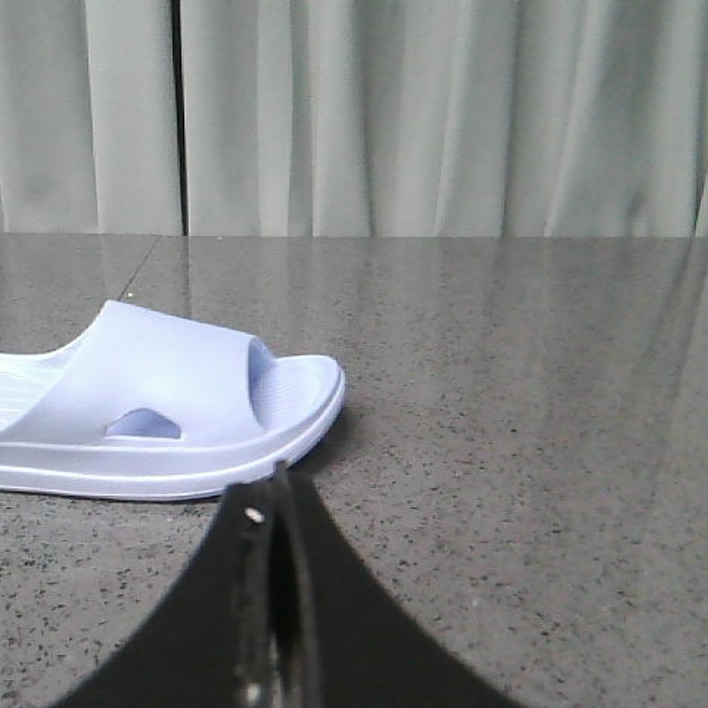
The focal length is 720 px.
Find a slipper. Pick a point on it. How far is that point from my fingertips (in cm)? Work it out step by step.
Where the fingertips would meet: at (275, 536), depth ≈ 11.7 cm
Slipper: at (101, 406), depth ≈ 30.0 cm
Ahead = object depth − fingertip depth = 30.0 − 11.7 = 18.3 cm
Right of the fingertips ≈ -6.7 cm
Down from the fingertips ≈ -0.3 cm
Straight-line distance = √(ahead² + right² + down²) = √(18.3² + (-6.7)² + (-0.3)²) = 19.5 cm
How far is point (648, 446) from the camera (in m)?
0.35
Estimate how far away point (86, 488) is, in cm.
30.2
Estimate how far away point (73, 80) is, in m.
0.72
